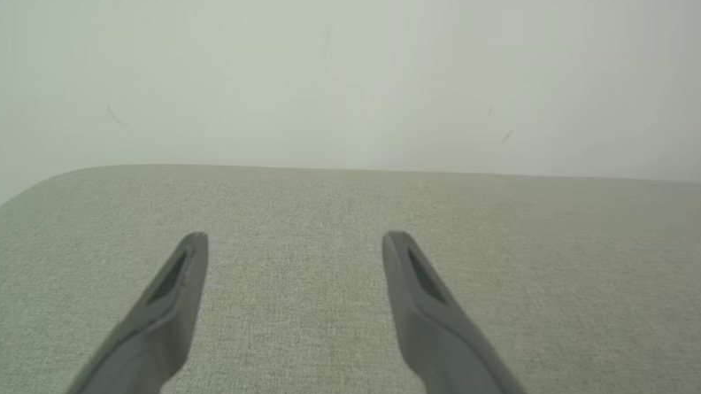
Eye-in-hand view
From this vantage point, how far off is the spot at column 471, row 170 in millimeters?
689 mm
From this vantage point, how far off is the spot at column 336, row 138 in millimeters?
654 mm
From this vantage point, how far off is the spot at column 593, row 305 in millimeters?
296 mm
